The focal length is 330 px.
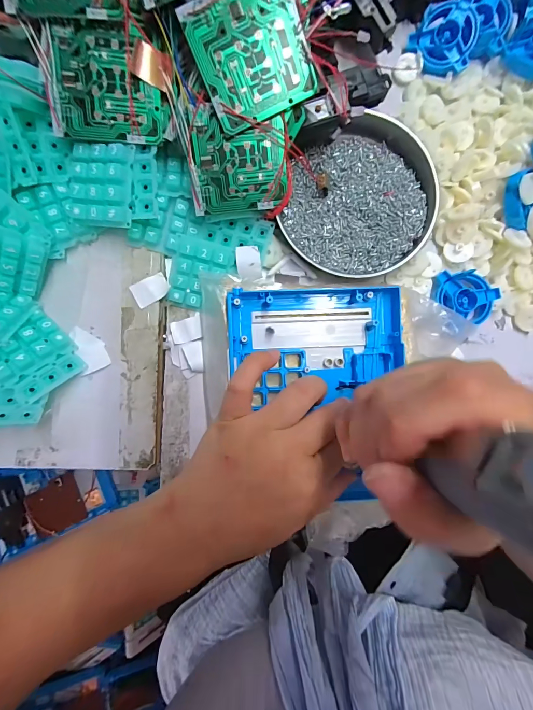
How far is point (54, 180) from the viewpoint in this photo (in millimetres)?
254

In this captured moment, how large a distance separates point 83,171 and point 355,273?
0.227 metres

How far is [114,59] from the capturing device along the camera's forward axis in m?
0.227

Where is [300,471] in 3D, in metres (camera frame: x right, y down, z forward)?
(0.019, 0.066, 0.187)

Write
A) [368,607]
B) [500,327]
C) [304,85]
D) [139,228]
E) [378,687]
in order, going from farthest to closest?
[500,327], [139,228], [304,85], [368,607], [378,687]

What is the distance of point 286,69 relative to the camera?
225mm

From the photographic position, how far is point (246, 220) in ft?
0.917

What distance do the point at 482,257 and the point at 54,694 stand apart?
2.864 feet

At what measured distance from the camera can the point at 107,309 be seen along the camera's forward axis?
27.2 centimetres

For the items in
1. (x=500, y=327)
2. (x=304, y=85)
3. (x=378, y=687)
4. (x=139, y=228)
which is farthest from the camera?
(x=500, y=327)

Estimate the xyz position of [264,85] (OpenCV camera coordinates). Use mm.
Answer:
(-1, -186, 227)

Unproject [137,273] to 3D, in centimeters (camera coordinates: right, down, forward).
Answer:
(-10.8, -6.8, 27.5)

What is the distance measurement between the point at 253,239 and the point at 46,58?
18.0 centimetres

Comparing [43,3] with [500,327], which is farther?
[500,327]

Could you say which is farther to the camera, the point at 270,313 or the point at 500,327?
the point at 500,327

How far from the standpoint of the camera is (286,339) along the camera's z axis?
0.861 ft

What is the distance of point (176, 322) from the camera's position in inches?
11.20

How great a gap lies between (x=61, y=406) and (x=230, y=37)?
295 mm

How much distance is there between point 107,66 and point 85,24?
0.025 meters

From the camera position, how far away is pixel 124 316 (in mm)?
273

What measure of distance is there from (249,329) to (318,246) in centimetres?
9.9

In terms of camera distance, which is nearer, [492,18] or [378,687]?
[378,687]

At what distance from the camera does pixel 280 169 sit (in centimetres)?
25.3
